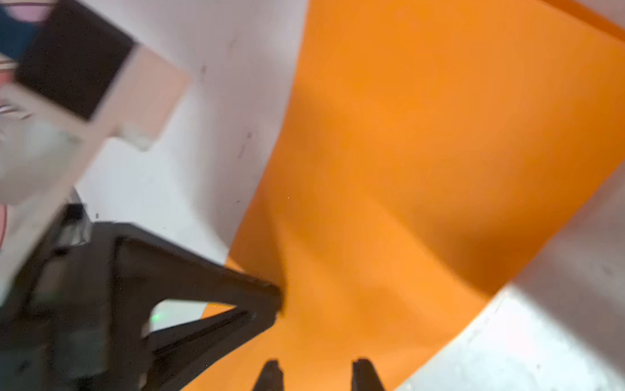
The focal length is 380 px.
### Pick the nearer of the point at (51,274) and the point at (316,317).
point at (51,274)

### Okay, the point at (209,47) versus the point at (461,172): which one's closer to the camera?
point at (461,172)

### Please report the distance between the lens and the point at (562,229). Use mm. Just the number.
102

### Estimate the distance from the camera to the point at (500,322). Use mm. Just the number.
119

### Checking: how far is the point at (35,108) from my camera right now (mm)? Just the number.
122

### Kindly provide the distance between the point at (500,322) and the point at (562,229). Use mm. Just the number.
34

